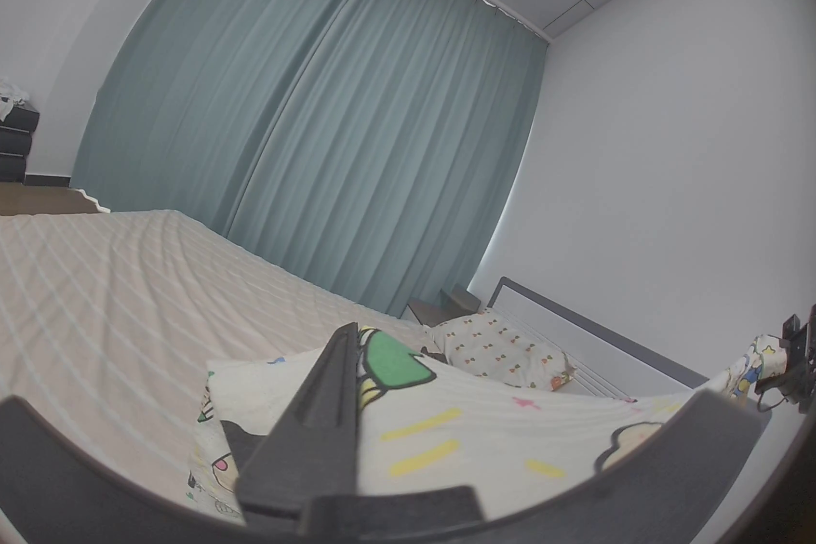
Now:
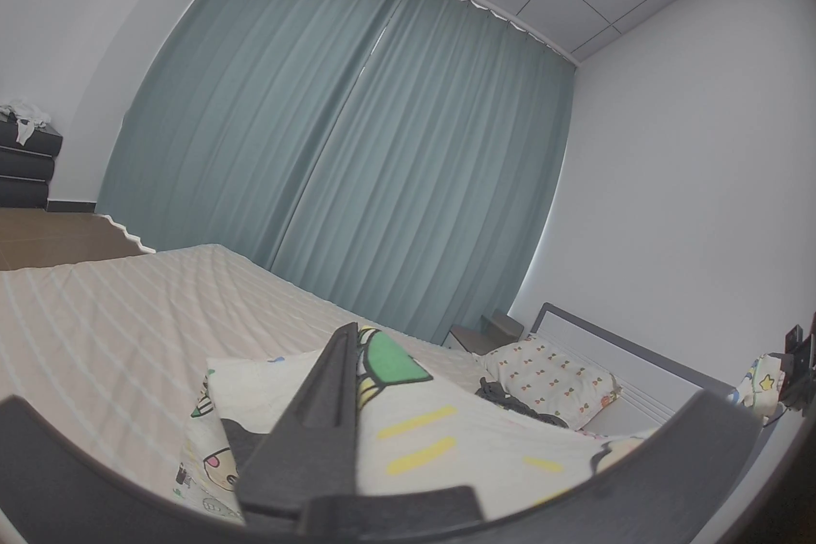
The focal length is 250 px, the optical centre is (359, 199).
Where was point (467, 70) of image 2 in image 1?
[429, 43]
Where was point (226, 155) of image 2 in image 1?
[189, 126]
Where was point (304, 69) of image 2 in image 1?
[265, 43]
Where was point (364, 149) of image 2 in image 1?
[319, 119]
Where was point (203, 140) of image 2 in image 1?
[168, 113]
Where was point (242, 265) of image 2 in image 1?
[195, 229]
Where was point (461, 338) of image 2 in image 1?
[417, 311]
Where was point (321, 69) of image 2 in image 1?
[281, 42]
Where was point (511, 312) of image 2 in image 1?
[470, 288]
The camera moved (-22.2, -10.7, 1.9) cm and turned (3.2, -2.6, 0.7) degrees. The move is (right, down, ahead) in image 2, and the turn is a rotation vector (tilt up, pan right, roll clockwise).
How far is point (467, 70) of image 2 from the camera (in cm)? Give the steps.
Same point in image 1: (429, 43)
Lens distortion: too large to triangulate
Depth by eye ≈ 162.2 cm
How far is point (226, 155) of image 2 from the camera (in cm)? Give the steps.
Same point in image 1: (189, 126)
Lens distortion: too large to triangulate
Depth by eye ≈ 153.6 cm
